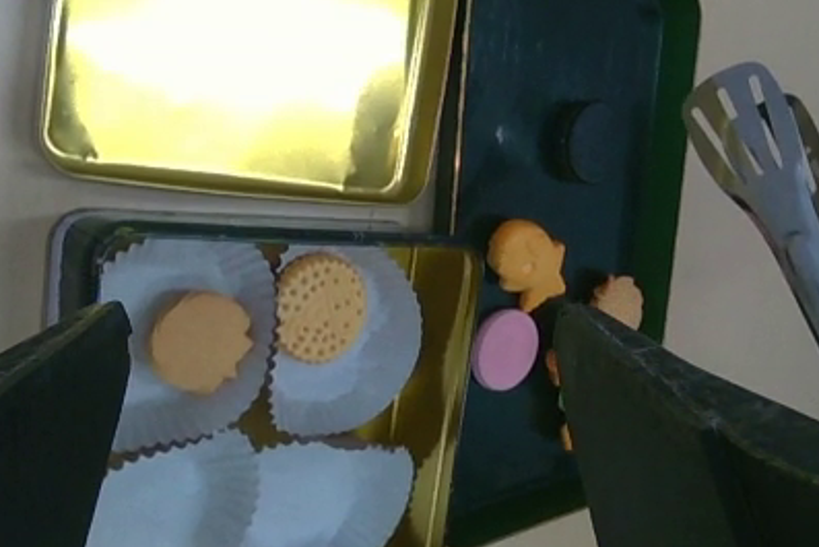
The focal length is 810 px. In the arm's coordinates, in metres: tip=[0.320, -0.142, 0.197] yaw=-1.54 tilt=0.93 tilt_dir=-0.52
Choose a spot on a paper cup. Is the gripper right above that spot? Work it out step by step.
Paper cup: at (172, 517)
Going straight down, the gripper lands at: (105, 231)
Error right in the picture: about 0.032 m
Error up in the picture: about -0.126 m
Picture right, in the arm's axes = (cos(yaw), sin(yaw)) = (cos(-1.54), sin(-1.54)) = (0.031, -1.000)
Picture up, in the arm's axes = (-sin(yaw), cos(yaw)) = (1.000, 0.031)
Move = error right * picture right + error up * picture up = 0.032 * (0.031, -1.000) + (-0.126) * (1.000, 0.031) = (-0.125, -0.036) m
Target = tip + move = (0.320, -0.142) + (-0.125, -0.036) = (0.195, -0.178) m
Distance to move = sqrt((-0.125)^2 + (-0.036)^2) = 0.130 m
Lined up (within 0.02 m)? 0.130 >= 0.02, so no
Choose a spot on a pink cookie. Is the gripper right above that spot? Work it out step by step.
Pink cookie: at (506, 343)
Going straight down, the gripper lands at: (105, 231)
Error right in the picture: about 0.220 m
Error up in the picture: about -0.083 m
Picture right, in the arm's axes = (cos(yaw), sin(yaw)) = (cos(-1.54), sin(-1.54)) = (0.031, -1.000)
Picture up, in the arm's axes = (-sin(yaw), cos(yaw)) = (1.000, 0.031)
Move = error right * picture right + error up * picture up = 0.220 * (0.031, -1.000) + (-0.083) * (1.000, 0.031) = (-0.076, -0.223) m
Target = tip + move = (0.320, -0.142) + (-0.076, -0.223) = (0.244, -0.365) m
Distance to move = sqrt((-0.076)^2 + (-0.223)^2) = 0.236 m
Lined up (within 0.02 m)? 0.236 >= 0.02, so no
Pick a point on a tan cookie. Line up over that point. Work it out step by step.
Tan cookie: at (322, 296)
Going straight down, the gripper lands at: (105, 231)
Error right in the picture: about 0.101 m
Error up in the picture: about -0.040 m
Picture right, in the arm's axes = (cos(yaw), sin(yaw)) = (cos(-1.54), sin(-1.54)) = (0.031, -1.000)
Picture up, in the arm's axes = (-sin(yaw), cos(yaw)) = (1.000, 0.031)
Move = error right * picture right + error up * picture up = 0.101 * (0.031, -1.000) + (-0.040) * (1.000, 0.031) = (-0.037, -0.102) m
Target = tip + move = (0.320, -0.142) + (-0.037, -0.102) = (0.283, -0.244) m
Distance to move = sqrt((-0.037)^2 + (-0.102)^2) = 0.109 m
Already lined up (within 0.02 m)? 0.109 >= 0.02, so no
